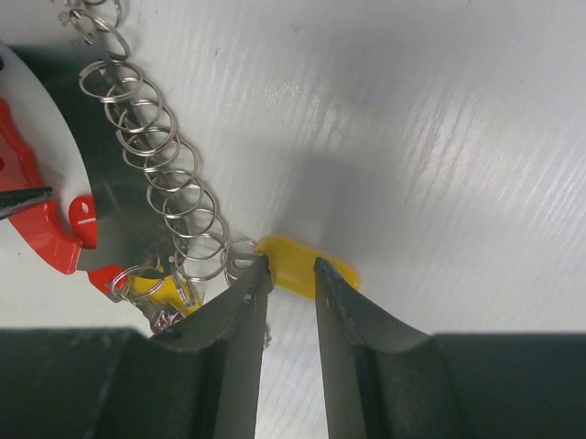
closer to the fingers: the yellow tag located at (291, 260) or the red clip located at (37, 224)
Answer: yellow tag
